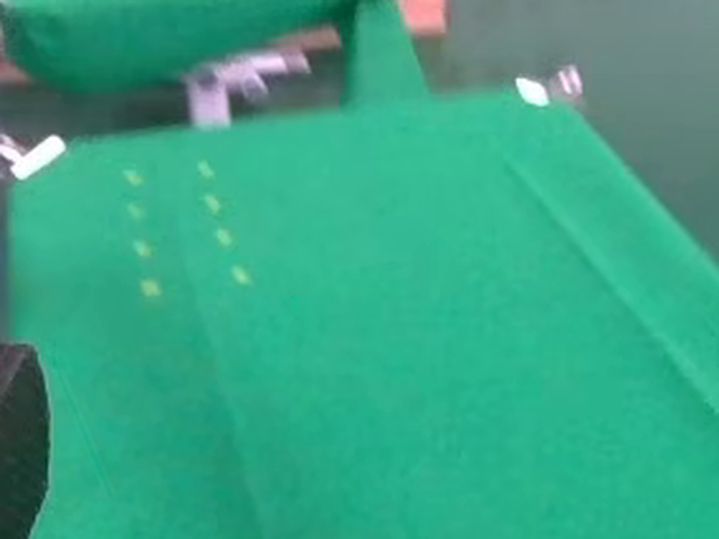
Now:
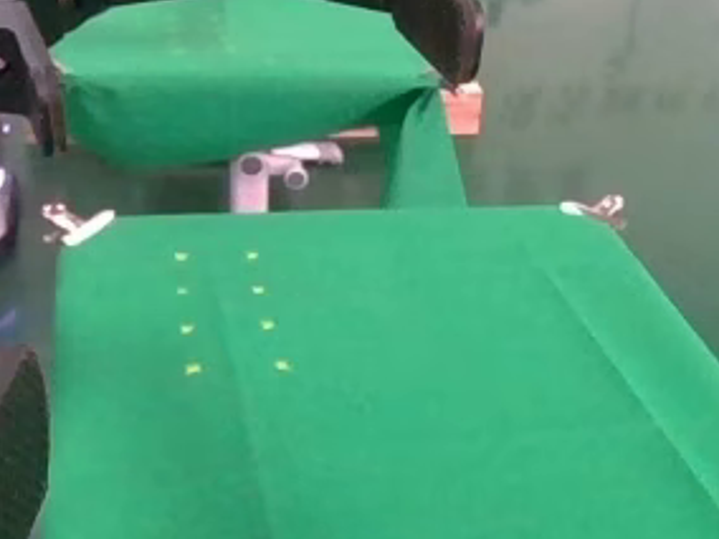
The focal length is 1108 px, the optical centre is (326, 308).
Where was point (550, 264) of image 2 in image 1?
[512, 152]
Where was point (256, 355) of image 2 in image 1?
[216, 271]
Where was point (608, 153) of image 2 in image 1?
[584, 36]
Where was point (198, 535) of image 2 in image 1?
[167, 455]
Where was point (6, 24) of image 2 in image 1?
out of view
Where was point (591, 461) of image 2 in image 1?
[561, 344]
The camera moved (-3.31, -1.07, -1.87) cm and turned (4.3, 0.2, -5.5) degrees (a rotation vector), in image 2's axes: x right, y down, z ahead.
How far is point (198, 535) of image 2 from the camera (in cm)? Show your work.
Match in image 1: (167, 455)
Lens distortion: small
Corrected for the turn = (167, 455) rotated by (-4.3, -0.2, 5.5) degrees = (144, 524)
Parallax in x = 144 − 198 = -54 px
Pixels from centre = 144 − 326 = -182 px
Depth = (focal length × move right − pixels from centre × move ahead) ÷ parallax = (1108 × (-3.31) − (-182) × (-1.87)) ÷ (-54) = (-3667.48 − 340.34) ÷ (-54) = -4007.82 ÷ (-54) = 74.2 cm
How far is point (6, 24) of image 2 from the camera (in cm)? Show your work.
Match in image 1: out of view, so can't triangulate
Depth ≈ 24.4 cm
